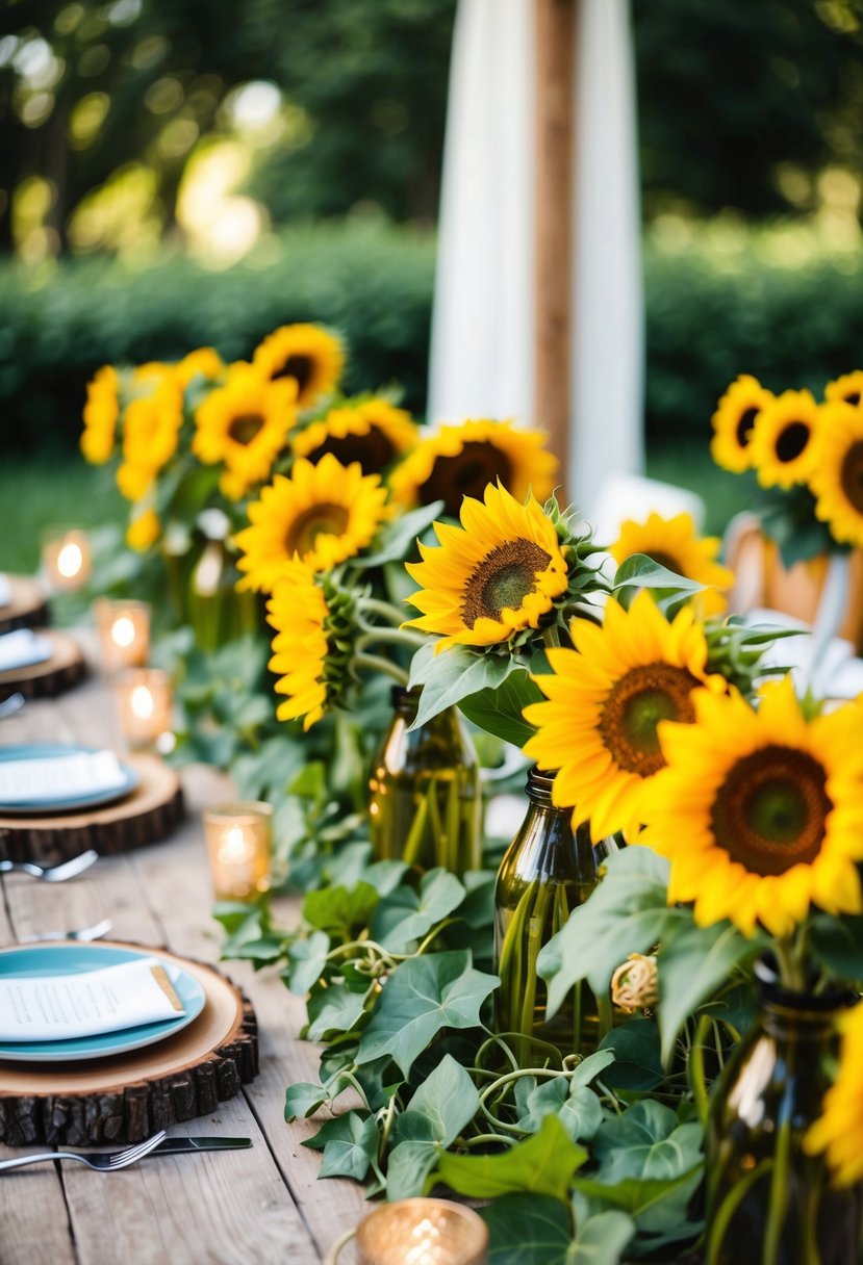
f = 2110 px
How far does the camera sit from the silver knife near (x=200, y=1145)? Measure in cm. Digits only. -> 146.0
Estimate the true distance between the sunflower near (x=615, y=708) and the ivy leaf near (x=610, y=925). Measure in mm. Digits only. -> 134
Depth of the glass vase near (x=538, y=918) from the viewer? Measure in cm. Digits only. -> 145.4
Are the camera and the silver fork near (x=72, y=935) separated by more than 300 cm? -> no
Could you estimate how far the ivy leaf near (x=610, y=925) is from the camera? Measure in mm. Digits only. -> 1241
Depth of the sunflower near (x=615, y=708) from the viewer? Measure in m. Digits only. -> 1.286
